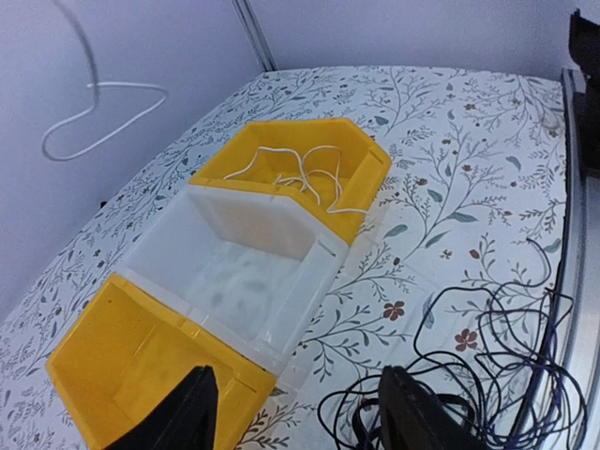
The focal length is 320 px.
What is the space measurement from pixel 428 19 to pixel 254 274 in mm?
557

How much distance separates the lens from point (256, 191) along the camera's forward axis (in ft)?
0.89

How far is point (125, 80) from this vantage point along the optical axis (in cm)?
55.9

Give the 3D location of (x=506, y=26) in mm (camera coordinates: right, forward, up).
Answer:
(370, 409, 343)

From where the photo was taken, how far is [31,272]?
1.609 ft

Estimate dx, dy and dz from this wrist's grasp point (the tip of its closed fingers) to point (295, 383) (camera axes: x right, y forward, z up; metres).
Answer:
(-0.002, 0.130, -0.073)

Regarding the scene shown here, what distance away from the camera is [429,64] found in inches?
22.11

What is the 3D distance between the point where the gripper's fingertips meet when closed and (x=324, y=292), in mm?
150

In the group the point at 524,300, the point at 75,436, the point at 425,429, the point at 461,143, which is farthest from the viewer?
the point at 461,143

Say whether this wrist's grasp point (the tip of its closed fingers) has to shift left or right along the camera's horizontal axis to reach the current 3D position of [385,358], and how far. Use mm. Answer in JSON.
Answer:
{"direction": "right", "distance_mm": 65}

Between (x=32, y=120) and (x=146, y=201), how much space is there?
0.29 m

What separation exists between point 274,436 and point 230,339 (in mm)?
84

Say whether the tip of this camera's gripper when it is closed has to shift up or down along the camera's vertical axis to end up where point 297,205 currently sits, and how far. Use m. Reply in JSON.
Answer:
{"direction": "up", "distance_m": 0.064}

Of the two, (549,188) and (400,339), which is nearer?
(400,339)

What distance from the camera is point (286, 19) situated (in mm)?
684

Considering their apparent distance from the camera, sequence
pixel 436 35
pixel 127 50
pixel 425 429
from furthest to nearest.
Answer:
pixel 127 50 > pixel 436 35 > pixel 425 429

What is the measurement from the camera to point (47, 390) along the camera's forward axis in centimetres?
28.5

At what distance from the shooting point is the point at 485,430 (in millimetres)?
150

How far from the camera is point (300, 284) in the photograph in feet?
0.77

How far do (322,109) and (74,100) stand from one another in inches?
18.99

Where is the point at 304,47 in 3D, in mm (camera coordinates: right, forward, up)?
(17, 723, 435)

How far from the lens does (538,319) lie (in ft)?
0.61

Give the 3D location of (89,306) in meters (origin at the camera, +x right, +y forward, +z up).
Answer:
(-0.191, 0.244, -0.078)

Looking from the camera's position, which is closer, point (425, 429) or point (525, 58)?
point (425, 429)

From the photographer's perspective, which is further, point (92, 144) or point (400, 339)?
point (92, 144)

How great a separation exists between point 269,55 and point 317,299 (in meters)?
0.78

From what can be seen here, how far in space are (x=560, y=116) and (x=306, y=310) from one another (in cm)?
42.1
